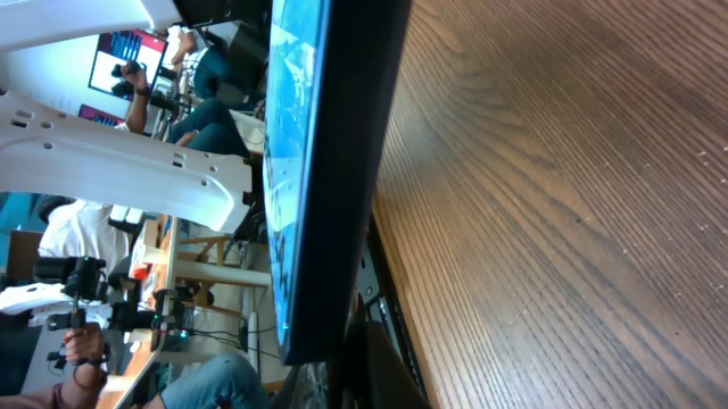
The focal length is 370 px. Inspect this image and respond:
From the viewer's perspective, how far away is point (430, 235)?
38.4 cm

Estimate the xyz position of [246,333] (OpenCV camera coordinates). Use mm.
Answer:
(-817, 935, 2626)

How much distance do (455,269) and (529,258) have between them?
74 millimetres

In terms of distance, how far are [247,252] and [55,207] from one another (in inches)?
48.79

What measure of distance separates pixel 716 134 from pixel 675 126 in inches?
0.85

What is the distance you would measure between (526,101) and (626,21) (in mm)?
90

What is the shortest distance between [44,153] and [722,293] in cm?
44.7

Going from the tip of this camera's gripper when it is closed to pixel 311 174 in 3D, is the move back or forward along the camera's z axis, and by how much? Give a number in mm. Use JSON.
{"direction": "back", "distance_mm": 43}

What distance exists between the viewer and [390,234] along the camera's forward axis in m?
0.435

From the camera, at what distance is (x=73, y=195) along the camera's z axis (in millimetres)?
301

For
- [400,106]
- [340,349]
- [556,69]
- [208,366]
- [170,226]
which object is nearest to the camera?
[340,349]

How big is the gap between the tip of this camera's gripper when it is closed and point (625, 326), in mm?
222

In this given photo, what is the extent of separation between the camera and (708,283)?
20.7cm

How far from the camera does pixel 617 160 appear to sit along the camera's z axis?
0.856ft

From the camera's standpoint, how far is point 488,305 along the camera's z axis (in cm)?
31.2

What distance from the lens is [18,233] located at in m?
2.818

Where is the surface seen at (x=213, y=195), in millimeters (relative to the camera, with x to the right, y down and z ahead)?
(-136, -6, 341)

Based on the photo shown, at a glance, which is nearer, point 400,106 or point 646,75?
point 646,75

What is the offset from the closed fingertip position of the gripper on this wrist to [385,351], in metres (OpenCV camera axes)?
(0.005, -0.005, -0.021)

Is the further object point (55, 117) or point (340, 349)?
point (55, 117)

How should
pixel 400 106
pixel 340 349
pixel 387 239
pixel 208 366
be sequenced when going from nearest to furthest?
pixel 340 349 < pixel 387 239 < pixel 400 106 < pixel 208 366

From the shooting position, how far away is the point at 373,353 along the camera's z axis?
72 mm

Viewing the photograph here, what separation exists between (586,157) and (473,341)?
0.174 metres

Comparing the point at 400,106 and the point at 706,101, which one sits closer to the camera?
the point at 706,101

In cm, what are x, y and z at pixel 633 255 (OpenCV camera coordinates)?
(17.8, 3.4, 23.9)

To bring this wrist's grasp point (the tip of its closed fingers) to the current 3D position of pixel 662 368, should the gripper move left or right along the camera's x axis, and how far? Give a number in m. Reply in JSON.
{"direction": "right", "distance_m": 0.176}

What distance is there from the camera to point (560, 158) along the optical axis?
0.966 ft
